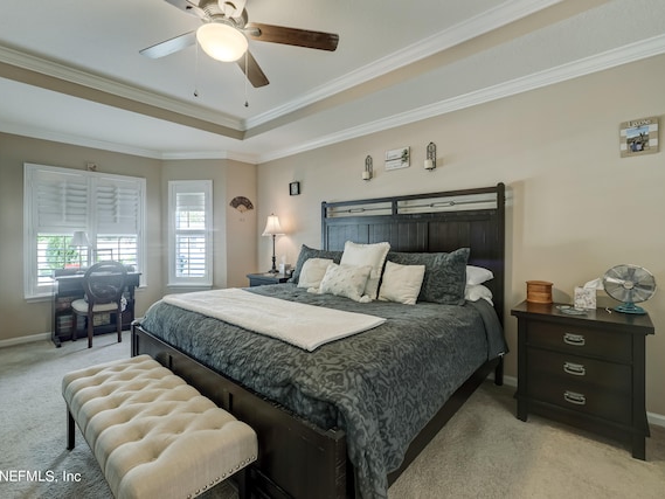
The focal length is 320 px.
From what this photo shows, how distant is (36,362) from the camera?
3.20 m

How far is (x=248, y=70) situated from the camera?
224 centimetres

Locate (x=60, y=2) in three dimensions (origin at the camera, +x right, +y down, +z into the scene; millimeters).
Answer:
(-1787, -1614, 2064)

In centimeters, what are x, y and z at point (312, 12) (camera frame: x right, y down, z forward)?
(-14, -163, 220)

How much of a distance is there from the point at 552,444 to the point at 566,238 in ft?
4.85

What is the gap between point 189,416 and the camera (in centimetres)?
142

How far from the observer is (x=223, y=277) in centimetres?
487

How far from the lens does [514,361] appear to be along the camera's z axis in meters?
2.82

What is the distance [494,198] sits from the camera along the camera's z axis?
9.54 ft

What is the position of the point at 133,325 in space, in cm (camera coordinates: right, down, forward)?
(-164, 62, 260)

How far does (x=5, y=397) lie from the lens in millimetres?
2478

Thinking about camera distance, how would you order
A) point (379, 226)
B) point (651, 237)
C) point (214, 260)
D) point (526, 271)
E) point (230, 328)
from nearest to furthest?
point (230, 328), point (651, 237), point (526, 271), point (379, 226), point (214, 260)

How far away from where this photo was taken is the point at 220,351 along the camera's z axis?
1.73m

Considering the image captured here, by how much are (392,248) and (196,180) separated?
10.5ft

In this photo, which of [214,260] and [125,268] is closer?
[125,268]

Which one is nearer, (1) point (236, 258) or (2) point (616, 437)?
(2) point (616, 437)

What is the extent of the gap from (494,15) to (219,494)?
3.30m

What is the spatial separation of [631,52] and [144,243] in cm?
560

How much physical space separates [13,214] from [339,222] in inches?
152

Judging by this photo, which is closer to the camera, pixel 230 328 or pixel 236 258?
pixel 230 328

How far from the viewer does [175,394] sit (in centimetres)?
165

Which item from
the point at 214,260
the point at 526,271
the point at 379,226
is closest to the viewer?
the point at 526,271

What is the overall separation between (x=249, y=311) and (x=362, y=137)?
2611 mm
